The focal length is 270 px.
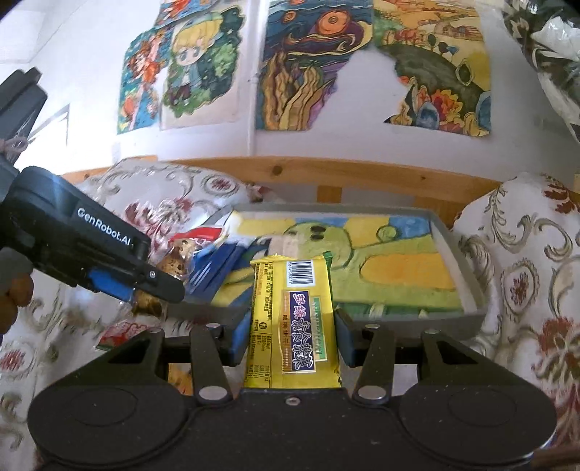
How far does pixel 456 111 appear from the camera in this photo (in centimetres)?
43.0

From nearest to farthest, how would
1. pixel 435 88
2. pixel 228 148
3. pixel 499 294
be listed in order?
pixel 499 294, pixel 435 88, pixel 228 148

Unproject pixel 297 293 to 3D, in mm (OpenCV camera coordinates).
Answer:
(2, 24, 145)

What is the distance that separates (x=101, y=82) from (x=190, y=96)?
1.759 ft

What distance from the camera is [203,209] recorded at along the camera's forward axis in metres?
0.422

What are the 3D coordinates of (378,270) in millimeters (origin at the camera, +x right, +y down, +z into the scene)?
(103, 25, 318)

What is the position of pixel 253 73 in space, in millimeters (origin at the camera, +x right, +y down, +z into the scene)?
(-93, -413, 533)

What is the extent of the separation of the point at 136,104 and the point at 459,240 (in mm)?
925

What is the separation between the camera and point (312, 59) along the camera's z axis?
48.9 cm

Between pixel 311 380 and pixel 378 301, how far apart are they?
17.9cm

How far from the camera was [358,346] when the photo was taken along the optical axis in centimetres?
9.1

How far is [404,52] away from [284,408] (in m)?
0.625

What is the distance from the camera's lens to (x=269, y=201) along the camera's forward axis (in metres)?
0.544

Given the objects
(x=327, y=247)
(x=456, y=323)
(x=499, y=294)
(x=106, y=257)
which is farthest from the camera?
(x=327, y=247)

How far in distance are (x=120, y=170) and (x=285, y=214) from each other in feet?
1.127

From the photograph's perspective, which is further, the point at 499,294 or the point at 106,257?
the point at 499,294

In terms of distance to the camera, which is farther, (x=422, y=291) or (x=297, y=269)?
(x=422, y=291)

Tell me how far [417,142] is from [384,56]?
0.662 ft

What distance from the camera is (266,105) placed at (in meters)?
0.551

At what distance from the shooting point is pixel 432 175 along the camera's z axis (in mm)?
428

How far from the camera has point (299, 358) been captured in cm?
11.8

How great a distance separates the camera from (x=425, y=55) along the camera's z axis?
406 mm
